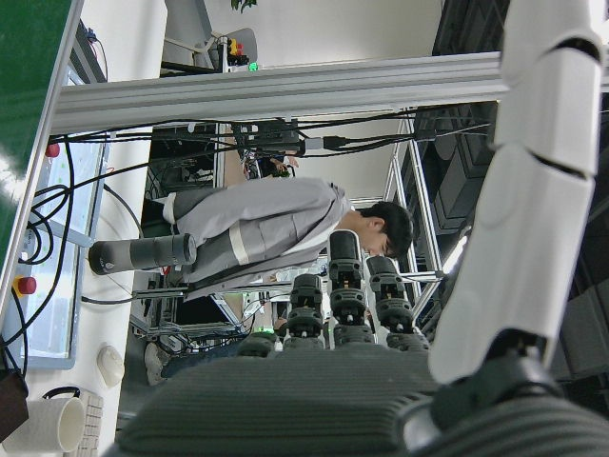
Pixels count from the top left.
[request] How much is the distance from the spot at pixel (x=8, y=201) to the spot at pixel (x=469, y=301) in metres? Use a full sentence.
[reply] The 3D distance between the spot at pixel (x=8, y=201) and the spot at pixel (x=469, y=301) comes to 0.360m.
[request] How much is the distance from the spot at pixel (x=30, y=366) to the spot at pixel (x=9, y=240) in metres? Use a full sentence.
[reply] The 3D distance between the spot at pixel (x=30, y=366) and the spot at pixel (x=9, y=240) comes to 0.501m.
[request] How much is the distance from the spot at pixel (x=431, y=436) to the spot at pixel (x=109, y=26) in metres? Use a full sentence.
[reply] The 3D distance between the spot at pixel (x=431, y=436) and the spot at pixel (x=109, y=26) comes to 1.403m.
[request] i need the depth for the spot at pixel (x=109, y=26)
Give it in metres. Use a full sentence.
[reply] The camera sees the spot at pixel (x=109, y=26) at a depth of 1.213m.
[request] please estimate depth for the spot at pixel (x=8, y=201)
Give it in metres. Use a full sentence.
[reply] As far as I can tell, the spot at pixel (x=8, y=201) is 0.342m from the camera.
[request] Order the spot at pixel (x=485, y=424) and the spot at pixel (x=469, y=301) by distance to the camera: which is closest? Use a full sentence.
[reply] Comparing the spot at pixel (x=485, y=424) with the spot at pixel (x=469, y=301), the nearer to the camera is the spot at pixel (x=485, y=424).
[request] The spot at pixel (x=431, y=436) is how far from the camera in metres? Use a full sentence.
[reply] The camera is separated from the spot at pixel (x=431, y=436) by 0.078m.
